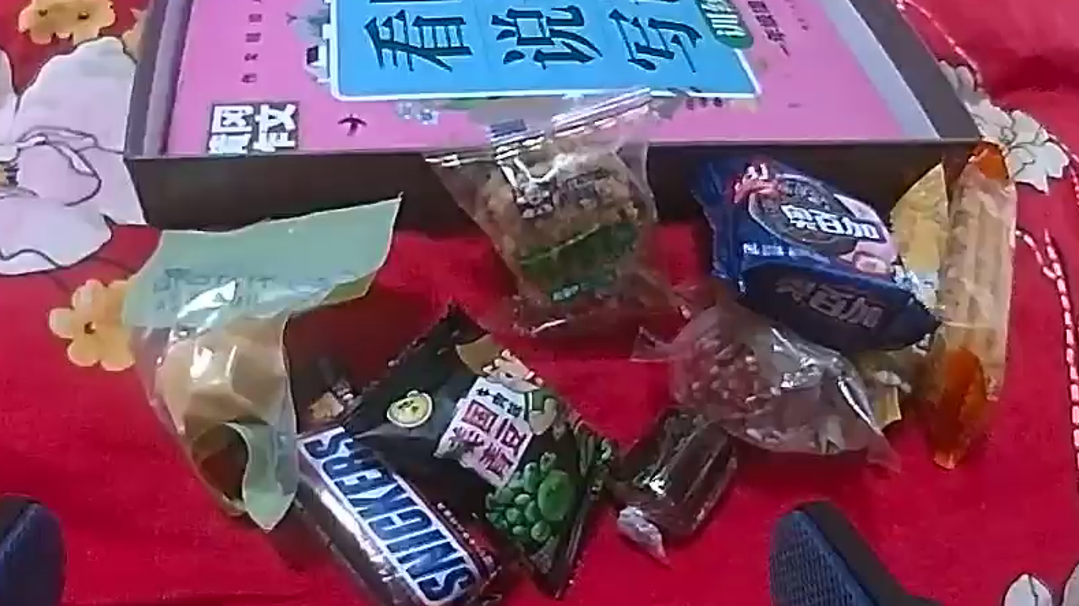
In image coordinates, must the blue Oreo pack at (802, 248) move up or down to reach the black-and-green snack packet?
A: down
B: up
A
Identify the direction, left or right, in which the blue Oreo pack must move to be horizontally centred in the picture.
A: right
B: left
B
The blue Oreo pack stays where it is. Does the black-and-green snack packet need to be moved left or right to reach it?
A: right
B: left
A
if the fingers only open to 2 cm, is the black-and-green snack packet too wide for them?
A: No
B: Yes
B
